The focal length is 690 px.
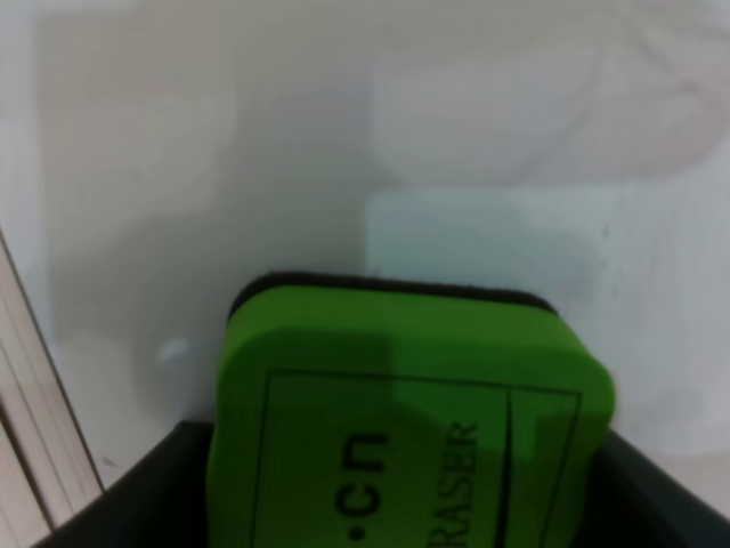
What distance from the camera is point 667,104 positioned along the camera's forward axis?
10.7cm

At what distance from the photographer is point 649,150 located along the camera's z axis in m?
0.110

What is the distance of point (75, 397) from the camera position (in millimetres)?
119
